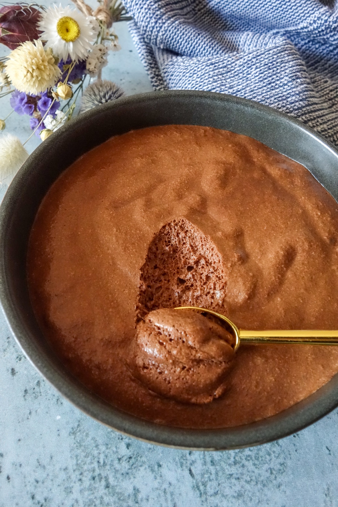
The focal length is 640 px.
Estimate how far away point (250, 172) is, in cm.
41.3
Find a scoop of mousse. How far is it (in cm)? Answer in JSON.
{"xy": [183, 356], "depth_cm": 34.0}
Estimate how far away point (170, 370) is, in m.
0.342
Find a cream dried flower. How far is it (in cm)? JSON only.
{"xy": [32, 68], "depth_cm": 39.5}
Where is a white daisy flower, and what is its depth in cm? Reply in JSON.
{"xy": [67, 32], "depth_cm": 41.0}
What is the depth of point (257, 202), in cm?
39.7
